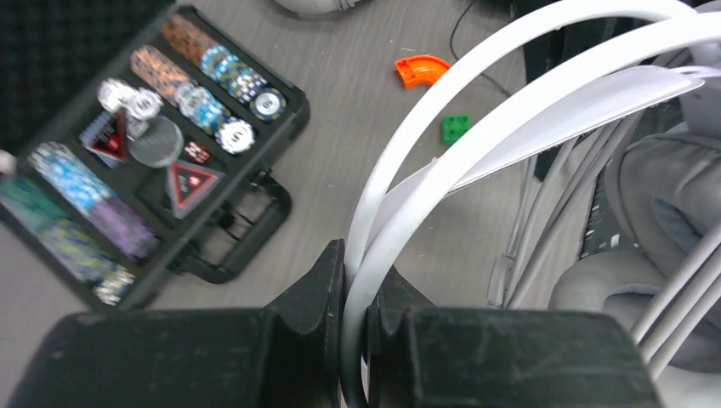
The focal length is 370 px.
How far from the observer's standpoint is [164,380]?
34 mm

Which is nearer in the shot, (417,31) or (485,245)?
(485,245)

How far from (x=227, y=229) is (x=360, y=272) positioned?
361mm

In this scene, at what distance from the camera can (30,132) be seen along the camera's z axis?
1.365 feet

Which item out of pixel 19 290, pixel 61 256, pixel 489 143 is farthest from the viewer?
pixel 19 290

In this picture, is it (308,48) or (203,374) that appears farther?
(308,48)

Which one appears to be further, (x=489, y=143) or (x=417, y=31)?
(x=417, y=31)

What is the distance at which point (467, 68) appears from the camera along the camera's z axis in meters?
0.102

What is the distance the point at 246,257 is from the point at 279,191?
8.5cm

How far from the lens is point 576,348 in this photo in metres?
0.035

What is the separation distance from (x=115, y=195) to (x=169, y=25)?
0.681 ft

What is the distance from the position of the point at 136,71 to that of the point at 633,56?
1.591ft

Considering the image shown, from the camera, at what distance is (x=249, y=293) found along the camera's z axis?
43.5 centimetres

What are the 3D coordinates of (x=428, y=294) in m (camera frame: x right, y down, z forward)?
(0.080, 0.103, 0.427)

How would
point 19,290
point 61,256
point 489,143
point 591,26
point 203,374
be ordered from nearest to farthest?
point 203,374, point 489,143, point 591,26, point 61,256, point 19,290

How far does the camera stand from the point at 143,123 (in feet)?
1.360

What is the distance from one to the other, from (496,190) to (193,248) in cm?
35.8

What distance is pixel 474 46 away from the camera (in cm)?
47.7

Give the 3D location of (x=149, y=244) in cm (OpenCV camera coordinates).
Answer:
(-22.9, 4.1, 39.5)

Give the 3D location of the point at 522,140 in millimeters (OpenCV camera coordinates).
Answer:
(52, -21, 117)

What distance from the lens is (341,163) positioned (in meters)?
0.457

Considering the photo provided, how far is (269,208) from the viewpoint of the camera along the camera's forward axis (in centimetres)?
42.7

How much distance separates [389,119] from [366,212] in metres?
0.372
